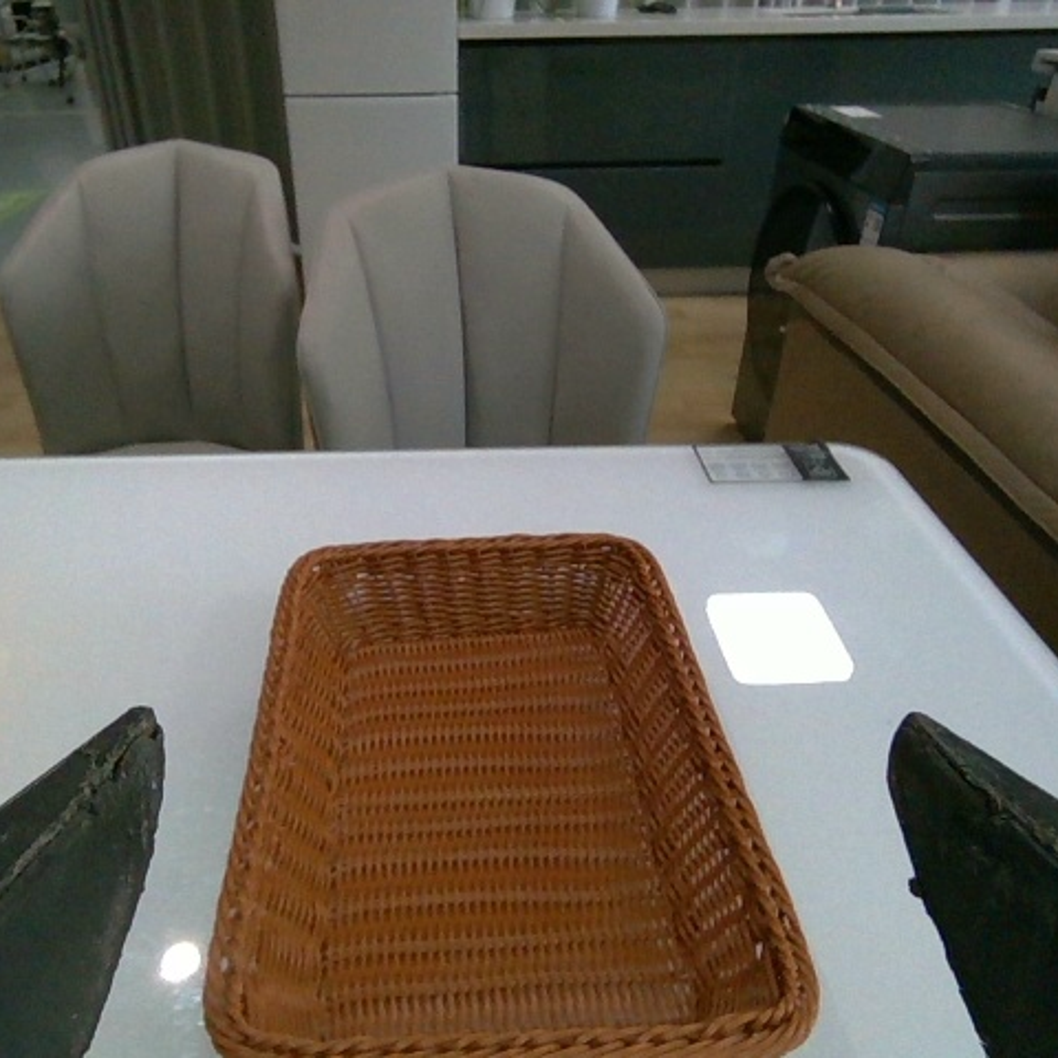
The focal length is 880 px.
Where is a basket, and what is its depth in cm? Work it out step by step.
Position in the image: (501, 849)
Opposite edges: (244, 798), (746, 794)
Apparent span = sqrt((746 - 244)^2 + (798 - 794)^2) = 502 px
Physical span: about 24.0 cm
Depth = focal length * physical span / apparent span = 880 * 24.0 / 502 = 42.1 cm
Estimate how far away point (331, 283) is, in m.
1.05
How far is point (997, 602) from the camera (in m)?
0.68
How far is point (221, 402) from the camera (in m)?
1.42
